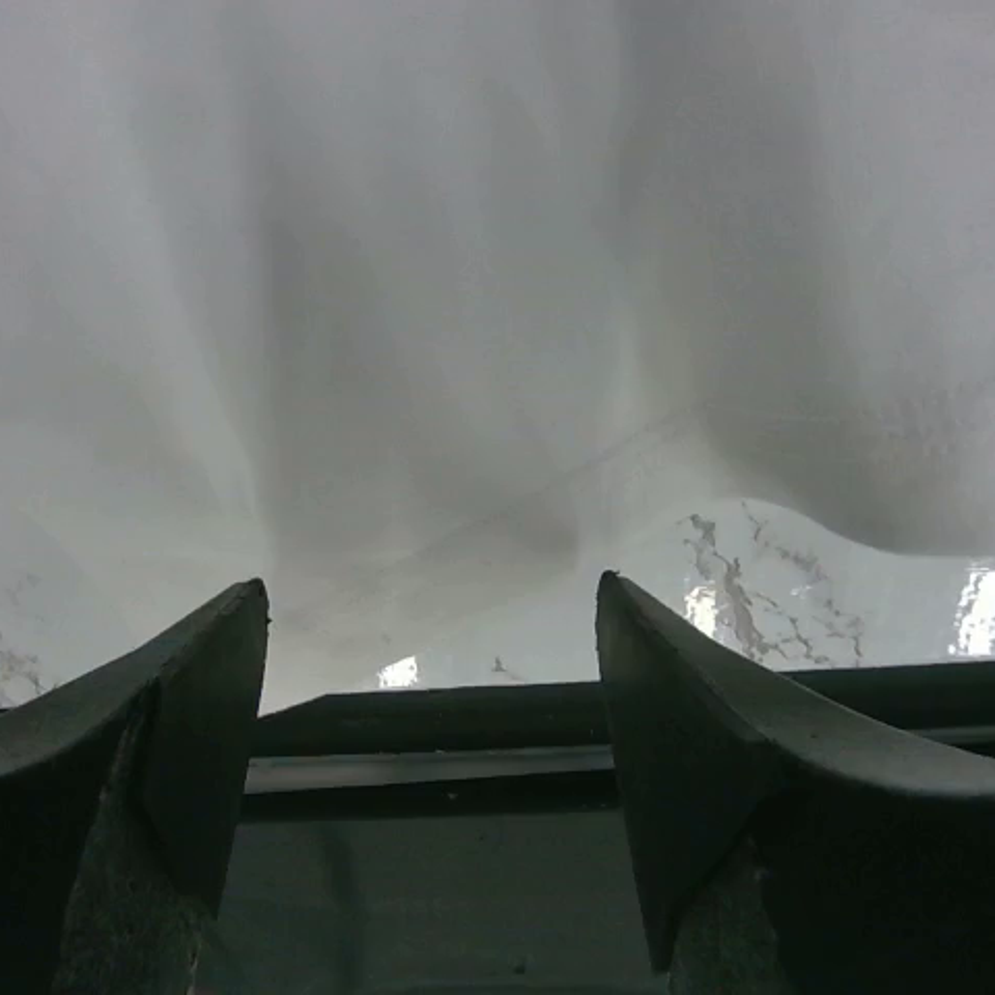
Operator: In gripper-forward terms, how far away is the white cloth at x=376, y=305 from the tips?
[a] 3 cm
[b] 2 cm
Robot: [a] 3 cm
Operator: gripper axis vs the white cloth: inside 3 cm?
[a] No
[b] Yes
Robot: [a] No
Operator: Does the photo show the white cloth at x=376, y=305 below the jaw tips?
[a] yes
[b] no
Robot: [b] no
